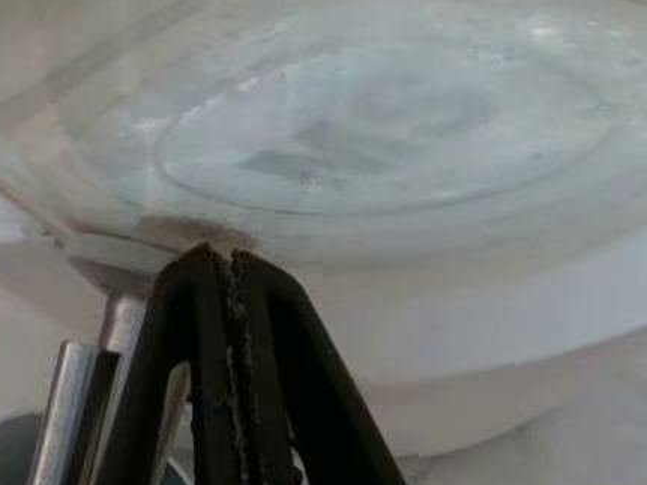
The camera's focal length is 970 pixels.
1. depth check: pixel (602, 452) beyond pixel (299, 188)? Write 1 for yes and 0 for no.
1
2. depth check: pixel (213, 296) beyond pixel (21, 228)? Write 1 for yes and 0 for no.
0
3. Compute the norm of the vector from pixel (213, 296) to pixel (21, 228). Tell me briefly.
0.04 m
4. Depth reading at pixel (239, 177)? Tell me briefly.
Somewhere near 0.13 m.
